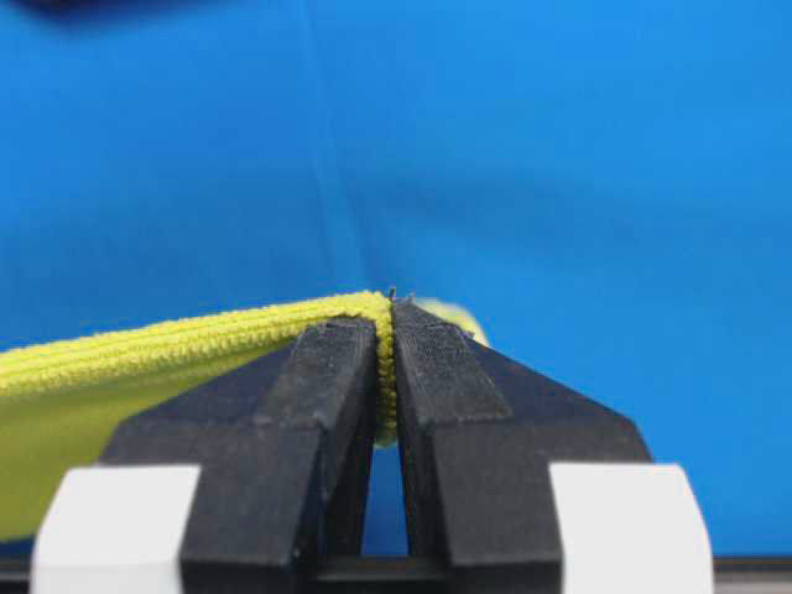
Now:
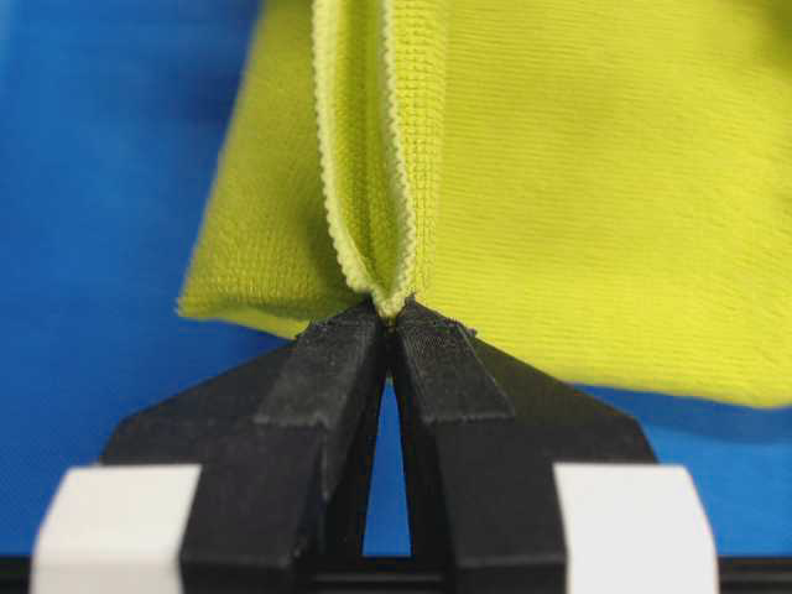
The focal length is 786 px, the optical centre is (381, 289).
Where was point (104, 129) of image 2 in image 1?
out of view
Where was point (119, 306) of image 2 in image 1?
out of view
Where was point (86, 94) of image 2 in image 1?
out of view
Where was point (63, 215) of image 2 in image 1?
out of view
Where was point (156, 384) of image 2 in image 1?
out of view
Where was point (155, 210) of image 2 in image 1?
out of view
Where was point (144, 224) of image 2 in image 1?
out of view
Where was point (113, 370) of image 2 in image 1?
out of view
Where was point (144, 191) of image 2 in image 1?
out of view
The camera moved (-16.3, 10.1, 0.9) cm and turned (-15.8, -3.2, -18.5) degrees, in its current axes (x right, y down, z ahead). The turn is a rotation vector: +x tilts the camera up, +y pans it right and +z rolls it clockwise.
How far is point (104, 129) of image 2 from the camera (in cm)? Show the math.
Match in image 1: out of view, so can't triangulate
Depth ≈ 21.2 cm
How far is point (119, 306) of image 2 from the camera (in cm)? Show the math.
Match in image 1: out of view, so can't triangulate
Depth ≈ 20.5 cm
